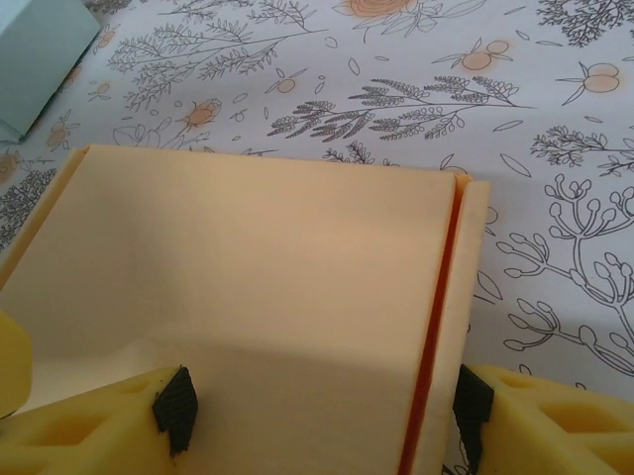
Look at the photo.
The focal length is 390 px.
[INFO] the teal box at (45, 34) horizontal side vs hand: Left.
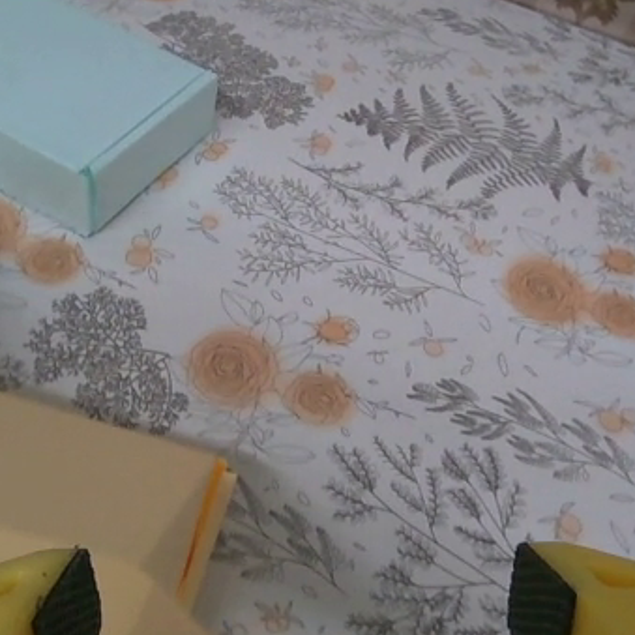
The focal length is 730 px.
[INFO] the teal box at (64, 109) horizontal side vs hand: Left.
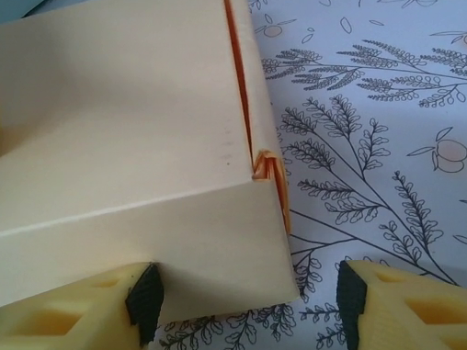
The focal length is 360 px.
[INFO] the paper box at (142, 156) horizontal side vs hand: Left.
